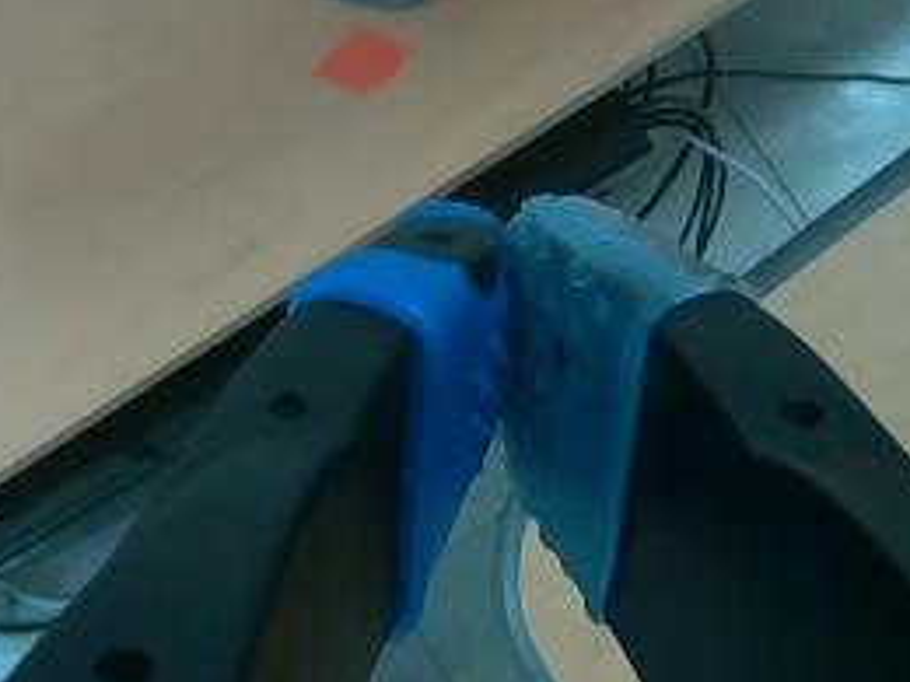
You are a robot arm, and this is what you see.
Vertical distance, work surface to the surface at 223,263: 0.0 inches.
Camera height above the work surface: 17.1 inches.
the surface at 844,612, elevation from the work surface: 13.7 inches.
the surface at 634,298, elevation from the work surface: 12.8 inches.
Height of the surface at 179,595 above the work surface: 14.2 inches.
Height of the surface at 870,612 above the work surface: 13.8 inches.
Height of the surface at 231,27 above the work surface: 0.0 inches.
